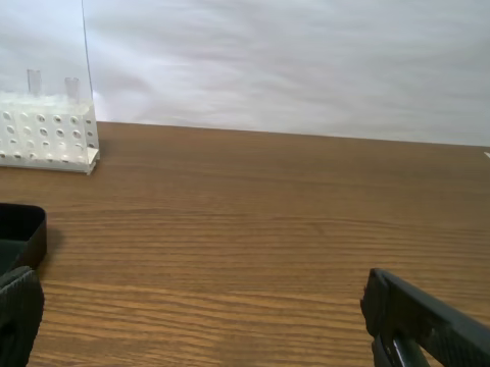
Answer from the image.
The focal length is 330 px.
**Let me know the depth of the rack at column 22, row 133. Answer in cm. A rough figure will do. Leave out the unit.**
44

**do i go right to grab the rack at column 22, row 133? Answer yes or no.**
no

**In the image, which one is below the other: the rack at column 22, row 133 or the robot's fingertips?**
the robot's fingertips

